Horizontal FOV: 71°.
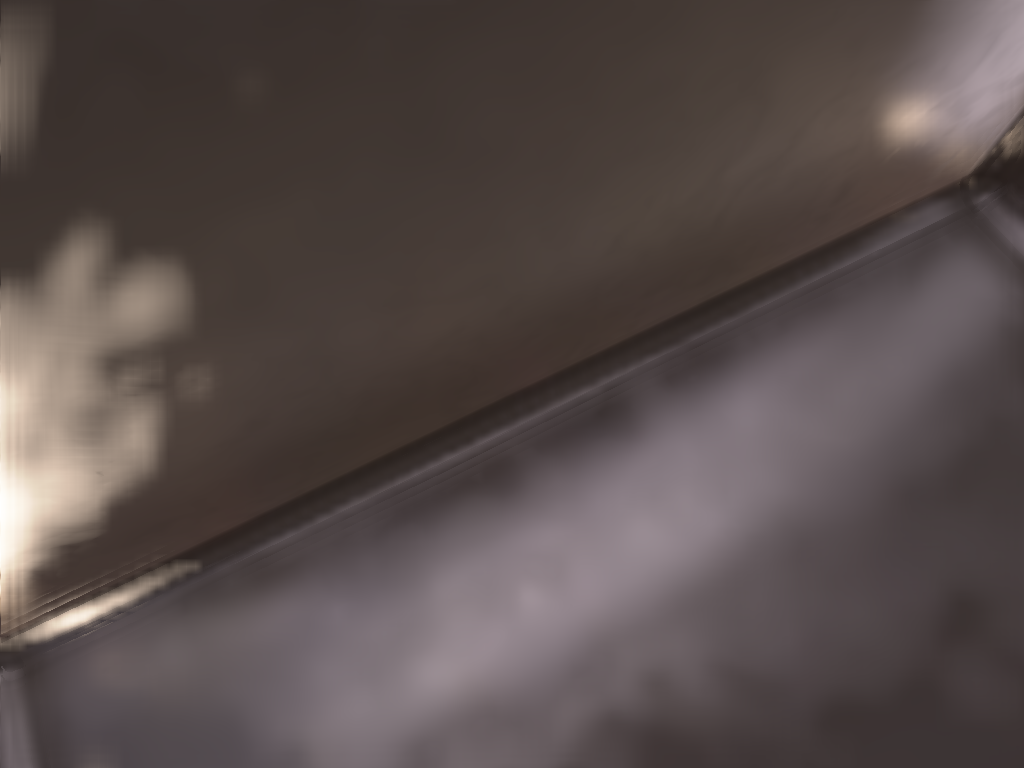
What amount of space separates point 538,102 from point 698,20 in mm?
63

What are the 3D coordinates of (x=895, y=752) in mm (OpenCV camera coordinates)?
(205, 197, 381)

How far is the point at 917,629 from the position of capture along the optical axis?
0.41 metres

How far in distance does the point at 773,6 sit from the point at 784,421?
0.882ft

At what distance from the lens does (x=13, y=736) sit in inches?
15.83

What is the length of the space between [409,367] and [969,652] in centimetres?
34.8

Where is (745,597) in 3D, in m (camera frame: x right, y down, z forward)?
(0.136, 0.125, 0.416)

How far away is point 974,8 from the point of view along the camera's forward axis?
0.32m

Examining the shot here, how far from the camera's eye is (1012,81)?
40.7cm

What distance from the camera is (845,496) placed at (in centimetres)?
43.7

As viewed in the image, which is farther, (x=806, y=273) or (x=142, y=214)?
(x=806, y=273)

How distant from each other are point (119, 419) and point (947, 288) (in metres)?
0.51

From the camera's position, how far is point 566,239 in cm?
32.7

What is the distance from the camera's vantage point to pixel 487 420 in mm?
459

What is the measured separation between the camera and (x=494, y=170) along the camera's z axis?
0.861 feet

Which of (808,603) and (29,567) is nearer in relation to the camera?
(29,567)

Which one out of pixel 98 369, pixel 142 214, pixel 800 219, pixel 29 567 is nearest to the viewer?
pixel 142 214

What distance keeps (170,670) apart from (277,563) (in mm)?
82

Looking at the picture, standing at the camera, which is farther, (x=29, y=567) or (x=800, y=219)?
(x=800, y=219)

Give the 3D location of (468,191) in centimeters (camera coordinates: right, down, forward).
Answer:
(-1.6, -7.2, 26.6)

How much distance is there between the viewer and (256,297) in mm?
261

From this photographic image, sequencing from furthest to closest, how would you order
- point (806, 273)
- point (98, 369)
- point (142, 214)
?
1. point (806, 273)
2. point (98, 369)
3. point (142, 214)

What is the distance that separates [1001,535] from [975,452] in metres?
0.05
